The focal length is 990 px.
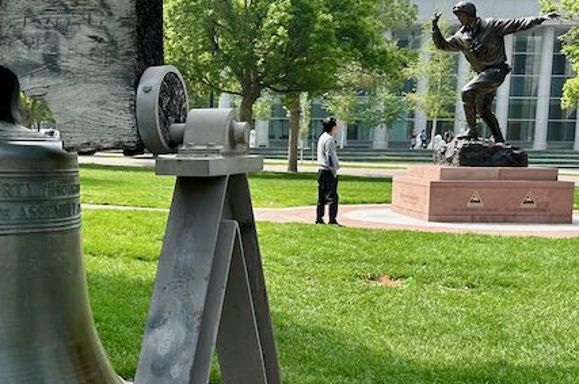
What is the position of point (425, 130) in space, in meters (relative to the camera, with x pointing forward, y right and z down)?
(66.77, 8.59, -3.87)

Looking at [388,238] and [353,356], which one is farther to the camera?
[388,238]

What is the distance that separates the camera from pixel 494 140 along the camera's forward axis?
20.6 m

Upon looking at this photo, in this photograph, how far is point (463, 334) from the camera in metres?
8.53

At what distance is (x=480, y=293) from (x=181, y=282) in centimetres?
827

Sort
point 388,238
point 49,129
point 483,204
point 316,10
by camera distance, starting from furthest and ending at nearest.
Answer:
point 316,10
point 483,204
point 388,238
point 49,129

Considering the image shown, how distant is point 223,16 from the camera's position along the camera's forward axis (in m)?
30.7

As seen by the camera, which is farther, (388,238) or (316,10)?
(316,10)

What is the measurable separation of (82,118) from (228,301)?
33.2 inches

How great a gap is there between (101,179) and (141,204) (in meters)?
7.31

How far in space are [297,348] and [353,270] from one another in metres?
4.14

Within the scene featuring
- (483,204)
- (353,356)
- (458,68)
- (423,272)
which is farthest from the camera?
(458,68)

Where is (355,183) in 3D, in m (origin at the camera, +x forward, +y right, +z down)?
(29.34, 1.86, -0.21)

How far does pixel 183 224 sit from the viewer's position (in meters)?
2.71

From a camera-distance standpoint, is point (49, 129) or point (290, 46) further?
point (290, 46)

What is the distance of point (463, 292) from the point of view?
10.7 metres

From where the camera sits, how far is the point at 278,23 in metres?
29.6

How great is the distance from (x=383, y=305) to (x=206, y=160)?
23.9 feet

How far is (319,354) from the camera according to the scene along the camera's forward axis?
7501 mm

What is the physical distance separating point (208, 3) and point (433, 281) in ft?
67.6

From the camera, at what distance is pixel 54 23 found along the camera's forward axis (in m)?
2.68

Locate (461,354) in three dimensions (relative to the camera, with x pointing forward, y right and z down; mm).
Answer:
(7751, 1292, 1243)

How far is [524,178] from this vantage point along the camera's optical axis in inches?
734
